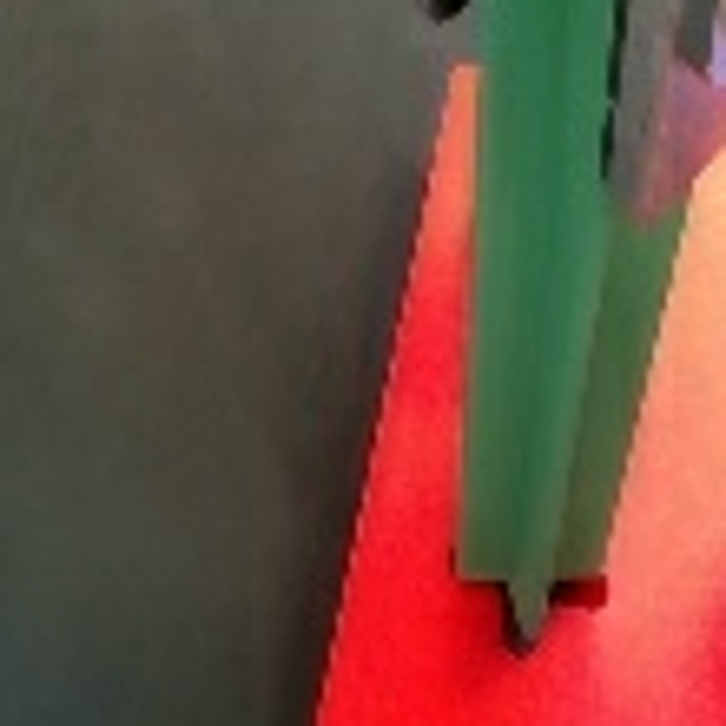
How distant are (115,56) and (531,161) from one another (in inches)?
5.87

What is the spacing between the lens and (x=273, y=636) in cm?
27.4

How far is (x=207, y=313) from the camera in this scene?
0.274 metres

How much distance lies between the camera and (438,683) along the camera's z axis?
23.6 centimetres

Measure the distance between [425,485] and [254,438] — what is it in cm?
5.0

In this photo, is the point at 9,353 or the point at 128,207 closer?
the point at 9,353

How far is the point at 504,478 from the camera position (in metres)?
0.207

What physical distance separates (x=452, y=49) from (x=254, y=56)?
85 mm

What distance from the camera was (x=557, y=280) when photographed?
0.526 ft

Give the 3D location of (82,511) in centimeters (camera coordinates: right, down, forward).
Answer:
(-6.3, 2.5, 24.6)

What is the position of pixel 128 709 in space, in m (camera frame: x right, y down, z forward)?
(-0.052, 0.059, 0.247)

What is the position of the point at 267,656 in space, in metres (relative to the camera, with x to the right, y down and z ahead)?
(-0.023, 0.056, 0.273)

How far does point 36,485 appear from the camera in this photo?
24.0cm

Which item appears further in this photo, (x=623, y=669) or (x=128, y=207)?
(x=128, y=207)

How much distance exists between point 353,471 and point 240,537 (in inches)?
1.57

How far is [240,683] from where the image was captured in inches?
10.51

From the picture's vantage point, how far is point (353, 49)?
0.321 meters

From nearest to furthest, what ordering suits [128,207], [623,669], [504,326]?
1. [504,326]
2. [623,669]
3. [128,207]

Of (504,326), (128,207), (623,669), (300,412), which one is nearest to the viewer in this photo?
(504,326)

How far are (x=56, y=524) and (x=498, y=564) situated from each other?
98mm

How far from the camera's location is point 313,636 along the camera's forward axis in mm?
283

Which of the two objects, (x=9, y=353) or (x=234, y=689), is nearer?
(x=9, y=353)

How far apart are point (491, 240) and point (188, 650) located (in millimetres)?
130
